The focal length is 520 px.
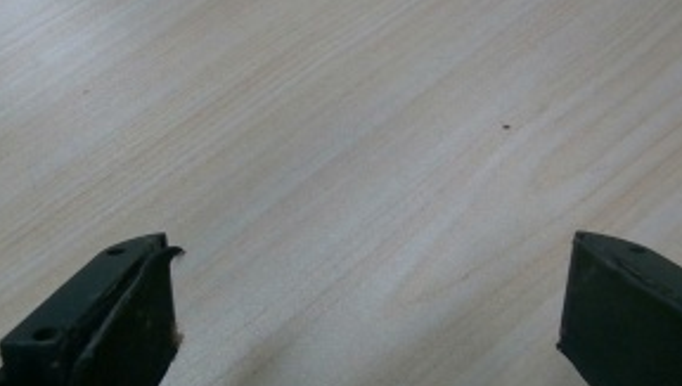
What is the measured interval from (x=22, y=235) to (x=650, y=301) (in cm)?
15.2

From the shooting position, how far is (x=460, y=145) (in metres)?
0.146

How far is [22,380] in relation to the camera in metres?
0.061

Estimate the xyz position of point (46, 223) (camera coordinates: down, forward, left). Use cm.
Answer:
(0.9, 14.4, 8.4)

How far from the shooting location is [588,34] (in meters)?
0.160

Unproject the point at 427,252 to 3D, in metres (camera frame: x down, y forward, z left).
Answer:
(0.015, 0.132, -0.022)

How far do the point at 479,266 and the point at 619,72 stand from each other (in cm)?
7.5

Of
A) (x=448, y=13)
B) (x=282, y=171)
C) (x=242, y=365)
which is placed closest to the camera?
(x=242, y=365)

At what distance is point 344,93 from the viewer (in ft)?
0.516

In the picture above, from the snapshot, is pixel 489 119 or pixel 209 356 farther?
pixel 489 119

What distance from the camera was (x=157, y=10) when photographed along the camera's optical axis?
18.0 centimetres

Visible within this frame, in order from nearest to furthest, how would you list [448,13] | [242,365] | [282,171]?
[242,365] → [282,171] → [448,13]

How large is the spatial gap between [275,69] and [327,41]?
0.063 feet

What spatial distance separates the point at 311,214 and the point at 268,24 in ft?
0.234

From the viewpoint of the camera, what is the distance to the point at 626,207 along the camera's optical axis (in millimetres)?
134

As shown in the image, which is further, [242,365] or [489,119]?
[489,119]

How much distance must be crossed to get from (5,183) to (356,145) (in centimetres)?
10.6

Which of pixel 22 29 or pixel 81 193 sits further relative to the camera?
pixel 22 29

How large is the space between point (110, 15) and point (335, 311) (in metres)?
0.132

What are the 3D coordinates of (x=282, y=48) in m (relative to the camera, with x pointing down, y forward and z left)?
(-0.046, 0.167, 0.019)

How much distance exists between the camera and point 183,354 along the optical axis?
125 millimetres

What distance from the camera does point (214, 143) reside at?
153 millimetres

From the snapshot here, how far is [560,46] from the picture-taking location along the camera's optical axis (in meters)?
0.159
